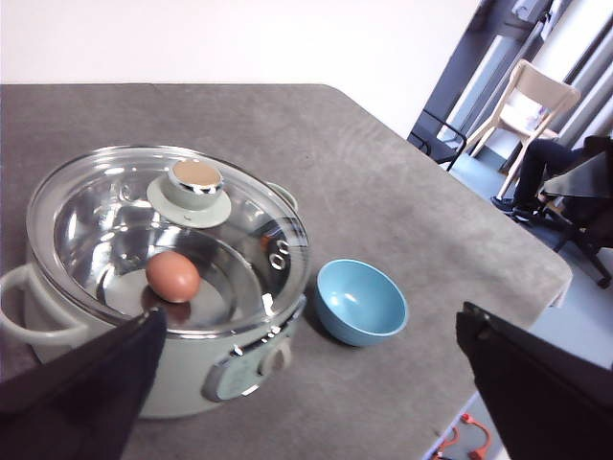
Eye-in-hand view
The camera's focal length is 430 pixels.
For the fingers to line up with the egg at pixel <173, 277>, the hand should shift 14.3 cm left.
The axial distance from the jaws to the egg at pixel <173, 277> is 28.7 cm.
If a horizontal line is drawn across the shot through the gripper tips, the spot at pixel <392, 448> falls below it.
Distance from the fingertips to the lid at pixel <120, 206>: 35.3 cm.
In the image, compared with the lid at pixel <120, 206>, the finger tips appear lower.
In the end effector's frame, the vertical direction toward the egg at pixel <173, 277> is down.
